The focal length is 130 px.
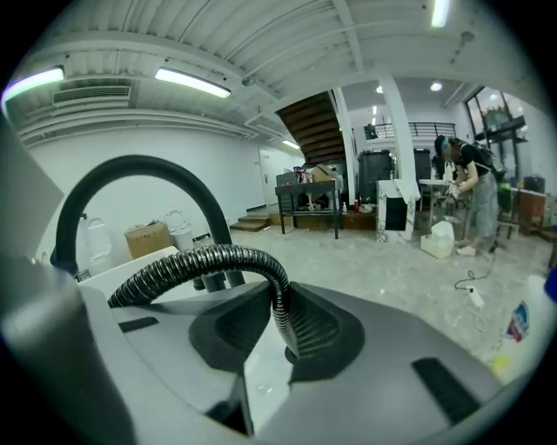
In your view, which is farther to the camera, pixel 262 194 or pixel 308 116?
pixel 262 194

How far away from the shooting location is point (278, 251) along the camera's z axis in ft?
5.627

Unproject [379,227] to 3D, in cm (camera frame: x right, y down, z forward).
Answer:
(126.8, 9.6, 145.2)

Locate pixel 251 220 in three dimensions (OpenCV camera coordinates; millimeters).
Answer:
(-716, 12, 3151)

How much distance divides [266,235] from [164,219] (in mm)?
1882

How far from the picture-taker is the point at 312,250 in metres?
1.603

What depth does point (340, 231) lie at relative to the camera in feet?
6.737

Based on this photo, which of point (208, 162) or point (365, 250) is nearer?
point (365, 250)

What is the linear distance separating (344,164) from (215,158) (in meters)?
3.020

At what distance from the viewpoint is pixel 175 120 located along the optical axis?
1.672 m

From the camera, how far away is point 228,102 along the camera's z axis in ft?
6.907

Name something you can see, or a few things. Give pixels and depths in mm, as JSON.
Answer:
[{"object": "ribbed hose", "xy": [201, 262], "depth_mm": 73}]

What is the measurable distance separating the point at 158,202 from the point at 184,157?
3.403ft

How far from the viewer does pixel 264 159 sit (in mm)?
4264

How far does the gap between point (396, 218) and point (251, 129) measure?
3749 millimetres

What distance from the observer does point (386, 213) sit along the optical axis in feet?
4.452

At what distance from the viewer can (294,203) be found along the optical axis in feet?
8.597
